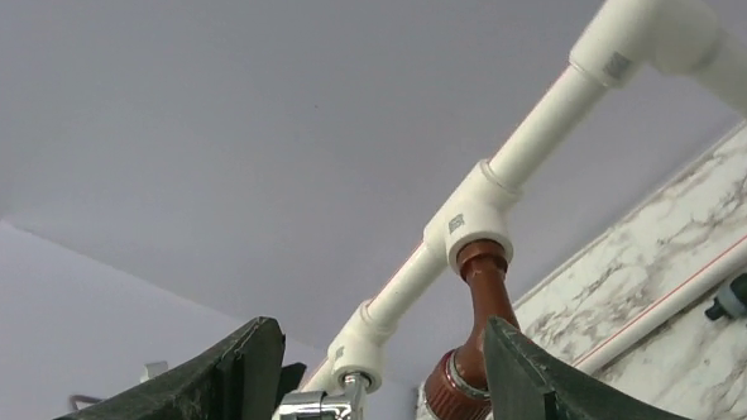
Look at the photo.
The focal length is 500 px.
1. Relative to the gripper, is the dark brown faucet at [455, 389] on the left?
No.
